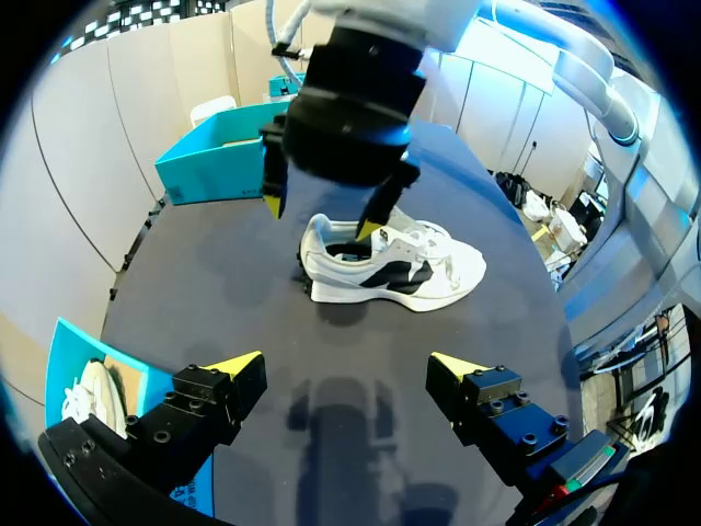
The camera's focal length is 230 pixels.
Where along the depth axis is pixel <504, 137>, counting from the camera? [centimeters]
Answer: 165.6
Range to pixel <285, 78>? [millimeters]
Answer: 1286
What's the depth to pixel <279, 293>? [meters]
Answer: 0.346
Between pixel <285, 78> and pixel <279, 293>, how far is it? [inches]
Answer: 71.5
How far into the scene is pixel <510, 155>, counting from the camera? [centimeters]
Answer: 177.5
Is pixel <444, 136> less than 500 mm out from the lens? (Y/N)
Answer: N
